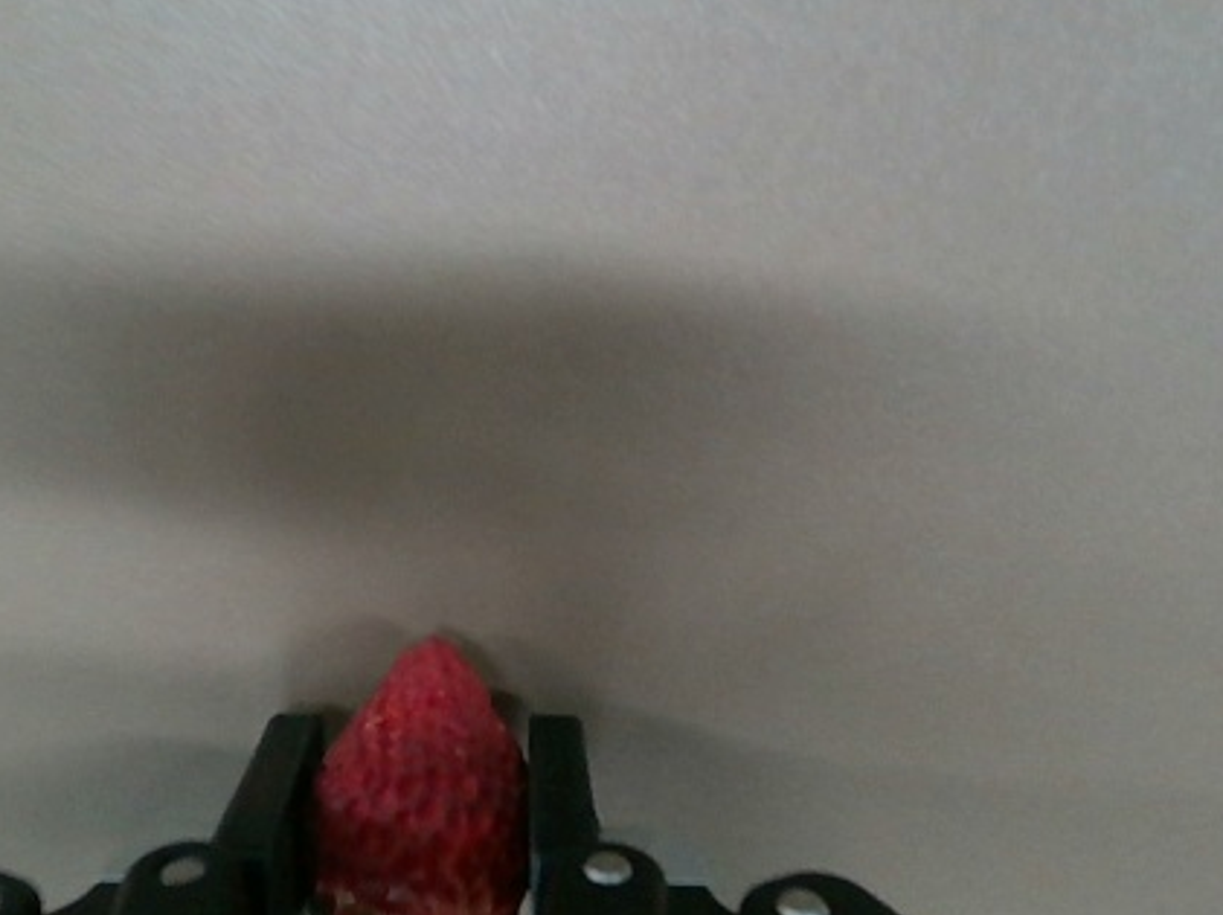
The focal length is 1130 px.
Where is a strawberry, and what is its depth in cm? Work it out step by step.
Location: (419, 788)
Opposite edges: (315, 804), (524, 804)
Span in the image = 524 - 315 = 209 px
Actual span ~ 2.6 cm
Depth = focal length * actual span / span in the image = 1130 * 2.6 / 209 = 14.1 cm
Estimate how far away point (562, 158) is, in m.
0.144
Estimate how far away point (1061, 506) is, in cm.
15.6
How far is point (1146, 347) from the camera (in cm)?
15.2
